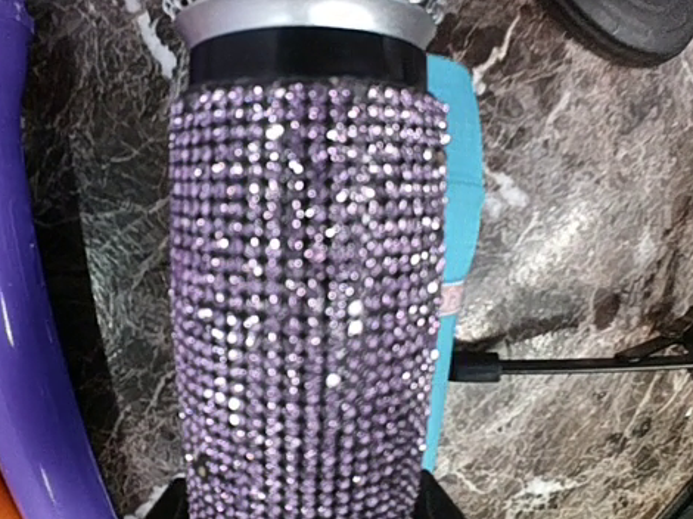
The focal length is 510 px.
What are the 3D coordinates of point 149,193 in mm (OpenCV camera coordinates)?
(-63, -21, 153)

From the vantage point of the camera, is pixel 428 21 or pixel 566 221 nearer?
pixel 428 21

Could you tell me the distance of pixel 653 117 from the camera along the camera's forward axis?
0.625ft

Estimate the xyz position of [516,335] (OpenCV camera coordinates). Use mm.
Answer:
(64, 29, 182)

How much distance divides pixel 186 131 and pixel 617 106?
19.0cm

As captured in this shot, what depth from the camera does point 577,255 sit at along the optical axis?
0.608ft

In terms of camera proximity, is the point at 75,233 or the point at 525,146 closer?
the point at 75,233

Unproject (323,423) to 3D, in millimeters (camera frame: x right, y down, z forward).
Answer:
(-3, 20, 60)

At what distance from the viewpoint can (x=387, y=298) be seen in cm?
6.0

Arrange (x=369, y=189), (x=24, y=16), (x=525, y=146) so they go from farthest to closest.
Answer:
(x=525, y=146), (x=24, y=16), (x=369, y=189)

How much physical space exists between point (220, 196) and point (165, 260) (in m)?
0.11

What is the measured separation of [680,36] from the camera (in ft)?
0.57

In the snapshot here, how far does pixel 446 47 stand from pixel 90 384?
0.564 ft

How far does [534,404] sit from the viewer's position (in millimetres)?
186

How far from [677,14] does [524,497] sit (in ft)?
0.71

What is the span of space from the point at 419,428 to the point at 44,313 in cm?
11.8

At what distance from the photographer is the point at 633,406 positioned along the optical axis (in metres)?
0.20

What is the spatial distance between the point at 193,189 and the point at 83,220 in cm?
11.2

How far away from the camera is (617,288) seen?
0.626ft

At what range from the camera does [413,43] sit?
0.06m

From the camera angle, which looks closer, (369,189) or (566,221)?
(369,189)

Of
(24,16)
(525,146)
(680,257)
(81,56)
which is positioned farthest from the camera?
(680,257)

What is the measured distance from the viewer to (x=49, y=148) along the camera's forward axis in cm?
14.5
